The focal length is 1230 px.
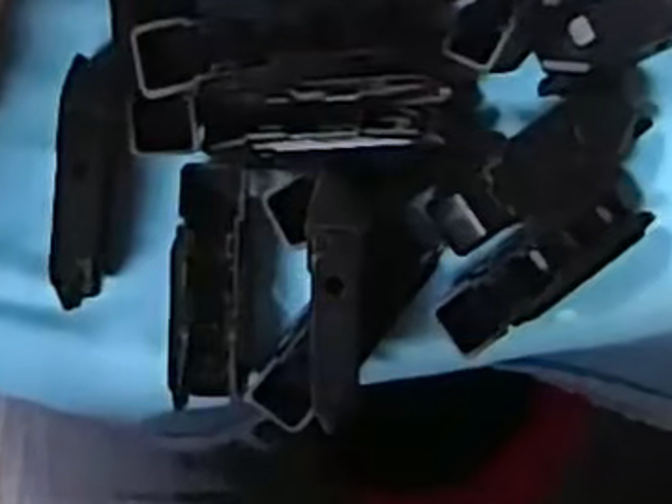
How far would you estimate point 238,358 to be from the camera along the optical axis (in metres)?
0.347

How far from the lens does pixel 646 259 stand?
353mm

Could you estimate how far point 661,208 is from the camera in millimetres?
352

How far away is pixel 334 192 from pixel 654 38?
4.07 inches

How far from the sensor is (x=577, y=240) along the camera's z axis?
346 millimetres

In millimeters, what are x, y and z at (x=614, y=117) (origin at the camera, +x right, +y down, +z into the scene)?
(79, -38, 346)

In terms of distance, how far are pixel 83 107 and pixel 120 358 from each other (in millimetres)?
70

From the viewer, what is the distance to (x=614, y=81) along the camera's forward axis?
344mm

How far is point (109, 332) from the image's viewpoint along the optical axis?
353mm

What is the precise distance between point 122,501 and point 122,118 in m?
0.316

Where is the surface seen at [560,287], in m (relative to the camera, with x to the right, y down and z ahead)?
(0.063, 0.010, 0.343)

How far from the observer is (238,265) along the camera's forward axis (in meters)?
0.345

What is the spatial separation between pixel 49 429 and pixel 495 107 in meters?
0.345

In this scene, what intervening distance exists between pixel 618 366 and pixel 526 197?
0.147 m

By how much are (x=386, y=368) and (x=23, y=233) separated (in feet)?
0.356

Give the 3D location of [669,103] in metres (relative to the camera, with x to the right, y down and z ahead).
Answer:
(0.097, -0.043, 0.353)

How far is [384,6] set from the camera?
0.337 metres

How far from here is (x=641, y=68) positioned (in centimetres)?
35.4
